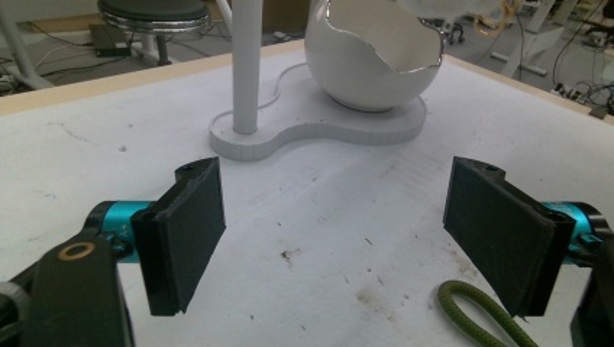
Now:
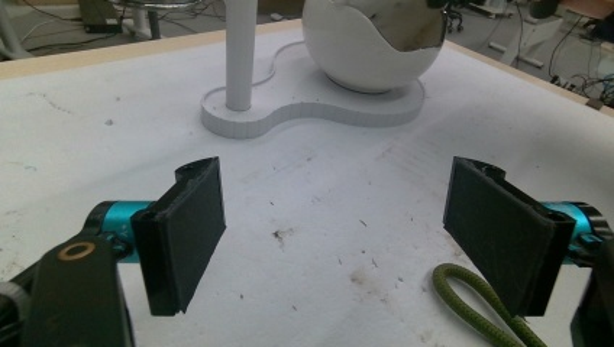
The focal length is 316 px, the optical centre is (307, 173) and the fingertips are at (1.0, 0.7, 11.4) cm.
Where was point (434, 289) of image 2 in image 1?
[440, 306]
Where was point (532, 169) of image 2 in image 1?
[535, 182]
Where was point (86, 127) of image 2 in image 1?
[101, 155]
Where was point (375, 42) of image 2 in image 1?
[374, 63]
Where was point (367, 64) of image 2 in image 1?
[368, 84]
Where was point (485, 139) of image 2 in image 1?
[488, 153]
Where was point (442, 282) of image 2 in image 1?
[447, 299]
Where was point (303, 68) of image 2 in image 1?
[306, 89]
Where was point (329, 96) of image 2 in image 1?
[332, 116]
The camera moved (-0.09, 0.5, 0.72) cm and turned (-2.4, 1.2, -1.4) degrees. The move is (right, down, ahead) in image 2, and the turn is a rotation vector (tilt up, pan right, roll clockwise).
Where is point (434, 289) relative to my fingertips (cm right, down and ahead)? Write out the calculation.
In image 1: (440, 306)
Lens distortion: small
Corrected for the turn = (440, 306) rotated by (2.4, -1.2, 1.4) degrees = (427, 293)
Parallax in x = 427 - 434 = -7 px, too small to triangulate
Depth by eye ~ 17.7 cm
Right of the camera = (x - centre x) * depth / focal length = (434 - 307) * 17.7 / 316 = 7.1 cm
Down from the camera = (y - centre y) * depth / focal length = (289 - 173) * 17.7 / 316 = 6.5 cm
From the fingertips = (right, down, depth) - fingertips = (7.1, 6.5, 17.7) - (1.0, 0.7, 11.4) = (6.1, 5.8, 6.3) cm
Would the fingertips close on that exact spot? no
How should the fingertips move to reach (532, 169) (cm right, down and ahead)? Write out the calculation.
In image 1: (535, 182)
Lens distortion: small
Corrected for the turn = (535, 182) rotated by (2.4, -1.2, 1.4) degrees = (525, 174)
Parallax in x = 525 - 532 = -7 px, too small to triangulate
Depth by eye ~ 29.0 cm
Right of the camera ~ 20.9 cm
Down from the camera ~ -0.3 cm
From the fingertips = (right, down, depth) - fingertips = (20.9, -0.3, 29.0) - (1.0, 0.7, 11.4) = (19.9, -1.0, 17.6) cm
Would the fingertips close on that exact spot? no
